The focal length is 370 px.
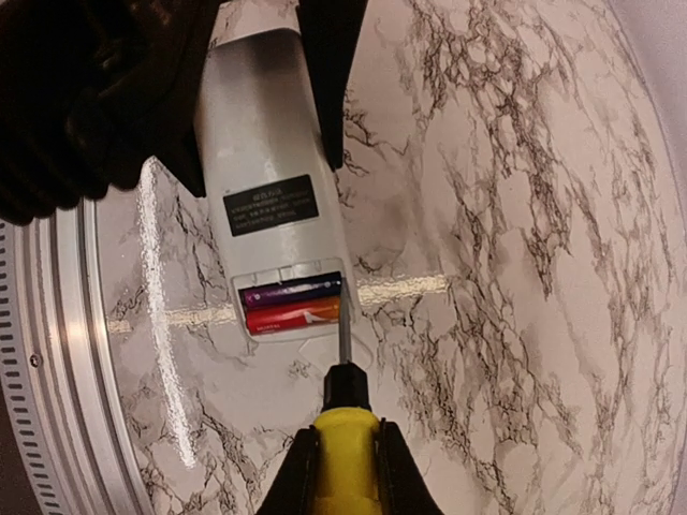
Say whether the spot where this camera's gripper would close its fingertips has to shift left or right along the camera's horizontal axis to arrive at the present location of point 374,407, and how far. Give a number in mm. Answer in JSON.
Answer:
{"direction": "right", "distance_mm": 29}

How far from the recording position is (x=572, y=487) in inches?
12.01

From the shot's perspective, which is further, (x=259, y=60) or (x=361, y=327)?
(x=361, y=327)

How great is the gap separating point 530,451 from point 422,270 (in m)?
0.22

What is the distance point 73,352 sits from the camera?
239mm

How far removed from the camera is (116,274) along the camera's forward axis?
251mm

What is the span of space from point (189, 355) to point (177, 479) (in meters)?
0.11

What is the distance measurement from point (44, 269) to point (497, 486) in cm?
45.3

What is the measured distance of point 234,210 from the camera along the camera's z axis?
144 mm

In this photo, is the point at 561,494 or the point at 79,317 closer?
the point at 79,317

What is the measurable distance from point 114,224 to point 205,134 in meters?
0.17

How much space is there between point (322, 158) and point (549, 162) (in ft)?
0.97

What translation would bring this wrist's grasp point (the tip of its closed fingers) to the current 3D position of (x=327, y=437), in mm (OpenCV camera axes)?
(-4, -6, -10)

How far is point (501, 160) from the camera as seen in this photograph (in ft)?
1.04

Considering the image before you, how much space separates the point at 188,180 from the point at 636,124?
0.54m

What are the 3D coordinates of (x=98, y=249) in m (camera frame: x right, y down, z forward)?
(-0.185, -0.004, 0.250)

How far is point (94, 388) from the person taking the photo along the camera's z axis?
239 mm

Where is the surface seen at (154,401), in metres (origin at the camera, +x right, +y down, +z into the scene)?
(-0.140, 0.113, 0.248)

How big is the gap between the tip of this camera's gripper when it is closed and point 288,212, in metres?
0.09

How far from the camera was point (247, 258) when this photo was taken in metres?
0.15

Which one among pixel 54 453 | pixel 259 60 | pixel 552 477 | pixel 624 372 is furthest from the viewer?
pixel 624 372

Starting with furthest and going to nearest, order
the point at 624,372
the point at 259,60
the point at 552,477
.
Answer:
the point at 624,372
the point at 552,477
the point at 259,60

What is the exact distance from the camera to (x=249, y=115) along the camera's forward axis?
0.14 meters

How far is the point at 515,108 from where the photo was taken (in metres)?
0.33

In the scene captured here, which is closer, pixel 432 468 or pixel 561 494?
pixel 432 468

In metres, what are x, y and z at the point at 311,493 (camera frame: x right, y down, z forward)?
(-0.005, 0.053, 0.070)

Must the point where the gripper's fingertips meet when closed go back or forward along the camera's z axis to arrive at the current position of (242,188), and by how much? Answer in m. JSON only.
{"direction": "forward", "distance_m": 0.047}
